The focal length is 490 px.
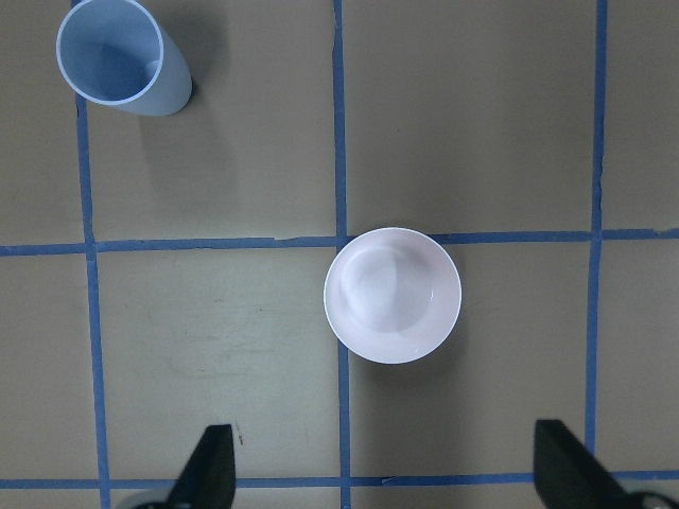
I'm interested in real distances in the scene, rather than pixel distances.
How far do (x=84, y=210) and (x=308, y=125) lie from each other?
22.7 cm

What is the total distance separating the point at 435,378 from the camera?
1.565 feet

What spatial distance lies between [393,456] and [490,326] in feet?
0.525

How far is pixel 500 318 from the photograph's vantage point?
47.1cm

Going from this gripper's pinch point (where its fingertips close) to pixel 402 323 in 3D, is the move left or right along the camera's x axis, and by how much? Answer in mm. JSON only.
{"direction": "right", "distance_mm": 45}

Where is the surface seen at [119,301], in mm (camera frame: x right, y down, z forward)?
(-214, 43, 473)

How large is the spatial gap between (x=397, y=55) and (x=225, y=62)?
0.518 ft

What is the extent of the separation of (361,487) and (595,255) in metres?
0.320

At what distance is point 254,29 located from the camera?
1.476 ft

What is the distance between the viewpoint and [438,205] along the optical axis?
462 mm

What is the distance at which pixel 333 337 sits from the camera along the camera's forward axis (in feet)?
1.557

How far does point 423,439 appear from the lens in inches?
18.98

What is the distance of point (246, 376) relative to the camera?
478 mm

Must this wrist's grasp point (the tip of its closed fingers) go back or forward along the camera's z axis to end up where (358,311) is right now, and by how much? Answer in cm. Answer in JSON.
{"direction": "forward", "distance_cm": 30.9}

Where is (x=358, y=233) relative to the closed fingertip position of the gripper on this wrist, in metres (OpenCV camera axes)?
(0.002, -0.079, 0.305)

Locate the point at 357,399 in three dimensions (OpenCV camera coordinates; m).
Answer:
(0.014, 0.139, 0.479)

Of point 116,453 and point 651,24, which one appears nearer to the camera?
point 651,24

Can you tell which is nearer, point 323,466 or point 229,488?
point 229,488

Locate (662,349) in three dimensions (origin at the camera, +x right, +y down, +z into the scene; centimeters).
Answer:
(30.9, 9.0, 47.3)

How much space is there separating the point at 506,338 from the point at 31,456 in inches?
19.00

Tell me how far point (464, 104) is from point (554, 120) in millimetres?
85

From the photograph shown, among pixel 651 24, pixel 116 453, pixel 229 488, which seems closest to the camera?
pixel 229 488

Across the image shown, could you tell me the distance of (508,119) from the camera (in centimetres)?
45.5

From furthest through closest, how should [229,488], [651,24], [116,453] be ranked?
[116,453]
[651,24]
[229,488]

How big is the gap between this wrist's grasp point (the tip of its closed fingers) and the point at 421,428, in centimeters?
34.6

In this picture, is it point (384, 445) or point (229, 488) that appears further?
point (384, 445)

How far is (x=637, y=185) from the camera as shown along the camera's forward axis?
0.459m
